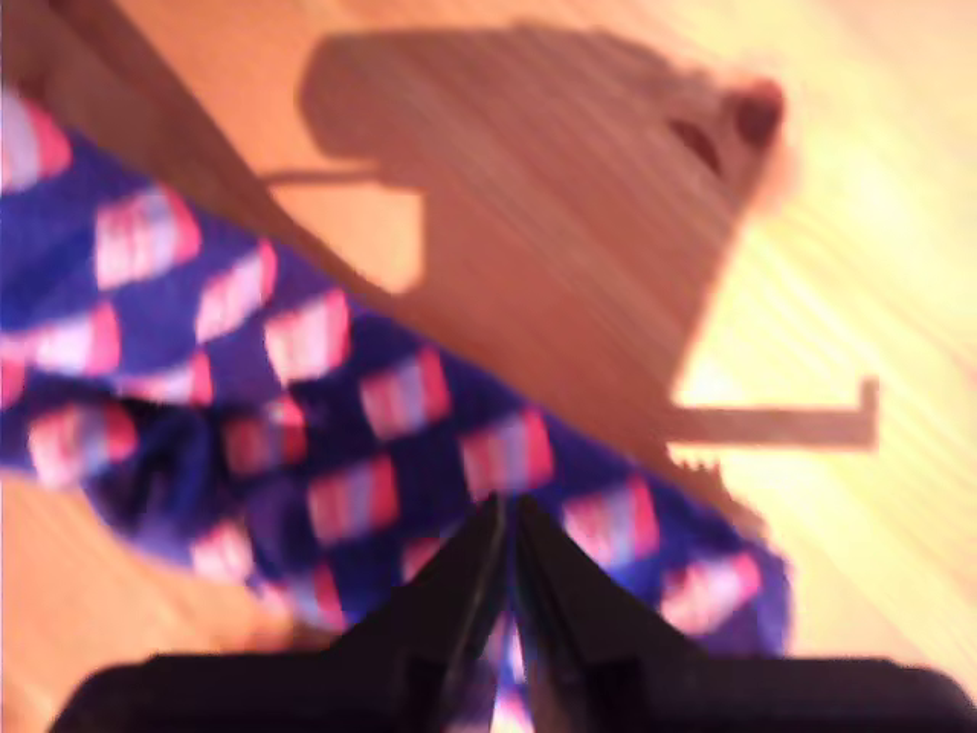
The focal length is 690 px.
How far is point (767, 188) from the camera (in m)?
0.17
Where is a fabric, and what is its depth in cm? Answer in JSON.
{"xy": [380, 445], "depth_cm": 16.2}
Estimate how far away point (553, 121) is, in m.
0.18
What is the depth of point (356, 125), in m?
0.18
